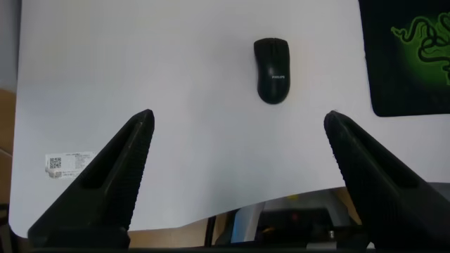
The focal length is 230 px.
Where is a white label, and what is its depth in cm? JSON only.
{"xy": [69, 163], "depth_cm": 34.9}
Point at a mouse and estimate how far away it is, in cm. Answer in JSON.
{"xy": [271, 60], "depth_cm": 36.4}
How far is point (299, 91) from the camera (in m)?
0.396
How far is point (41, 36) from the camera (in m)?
0.369
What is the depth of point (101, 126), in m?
0.360
